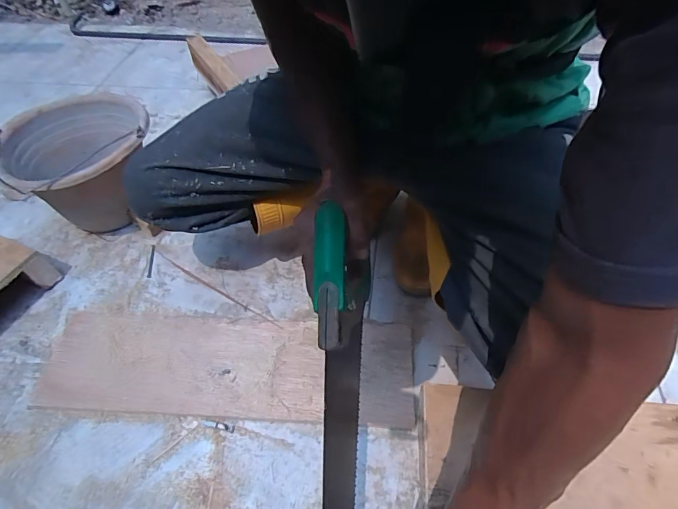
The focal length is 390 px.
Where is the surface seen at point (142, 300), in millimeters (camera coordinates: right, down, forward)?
(-327, 78, 647)

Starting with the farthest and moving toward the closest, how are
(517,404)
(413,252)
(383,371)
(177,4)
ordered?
(177,4)
(413,252)
(383,371)
(517,404)

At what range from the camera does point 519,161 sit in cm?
42.4

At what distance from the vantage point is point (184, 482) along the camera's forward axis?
47.3 centimetres

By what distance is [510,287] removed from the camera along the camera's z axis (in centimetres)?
37.0

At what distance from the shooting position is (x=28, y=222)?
763 millimetres

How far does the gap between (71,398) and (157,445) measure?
6.09 inches

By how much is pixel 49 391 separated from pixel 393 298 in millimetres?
529

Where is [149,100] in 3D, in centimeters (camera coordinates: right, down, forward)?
(-49.5, -40.0, 104.2)

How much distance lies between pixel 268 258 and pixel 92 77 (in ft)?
3.065

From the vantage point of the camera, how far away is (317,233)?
0.379 metres

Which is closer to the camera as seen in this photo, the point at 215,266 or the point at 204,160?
the point at 204,160

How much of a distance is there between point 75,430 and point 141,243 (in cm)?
33.0

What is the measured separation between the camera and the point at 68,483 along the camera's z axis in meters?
0.476

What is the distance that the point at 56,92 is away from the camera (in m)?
1.119

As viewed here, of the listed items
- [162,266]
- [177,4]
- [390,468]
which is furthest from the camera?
[177,4]

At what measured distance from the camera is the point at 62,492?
0.470 meters

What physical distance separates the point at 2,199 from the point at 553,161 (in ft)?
3.342

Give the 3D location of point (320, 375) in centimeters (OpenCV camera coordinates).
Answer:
(-2.5, 17.0, 54.1)

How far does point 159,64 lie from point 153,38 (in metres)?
0.162

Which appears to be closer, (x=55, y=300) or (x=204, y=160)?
(x=204, y=160)

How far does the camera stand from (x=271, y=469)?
48.1 centimetres
